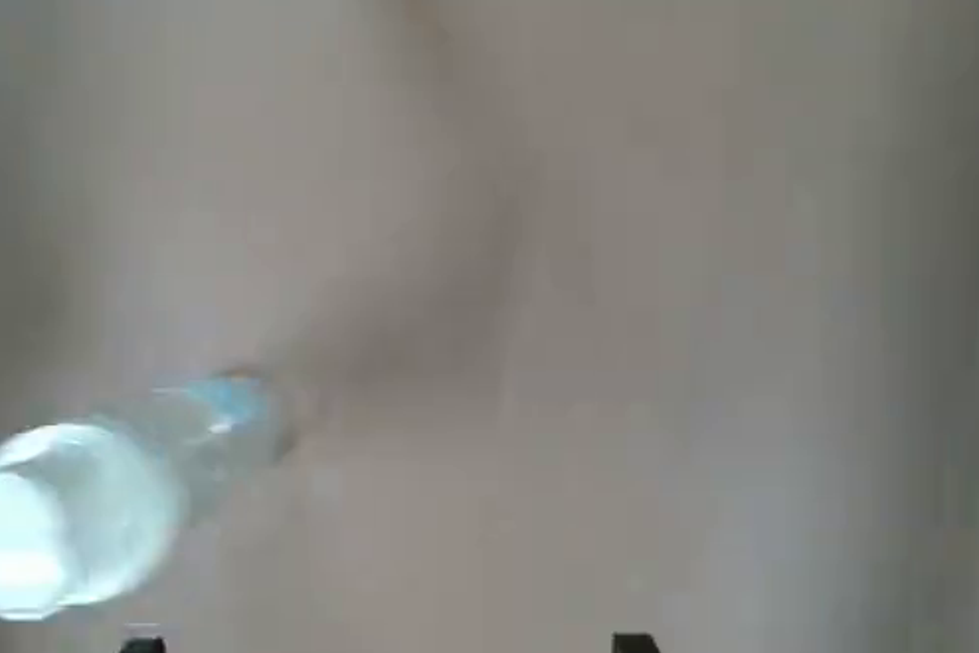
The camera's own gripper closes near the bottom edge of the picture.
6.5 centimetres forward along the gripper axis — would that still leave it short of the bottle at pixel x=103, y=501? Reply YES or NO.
YES

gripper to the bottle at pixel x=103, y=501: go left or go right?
left

